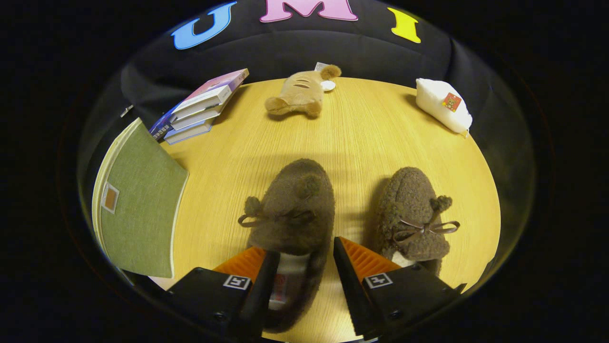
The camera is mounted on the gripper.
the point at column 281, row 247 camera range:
11.5 centimetres
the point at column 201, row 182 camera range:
24.3 centimetres
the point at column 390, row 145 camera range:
25.0 centimetres
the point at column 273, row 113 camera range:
28.4 centimetres
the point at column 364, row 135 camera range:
26.7 centimetres
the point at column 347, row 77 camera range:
42.8 centimetres
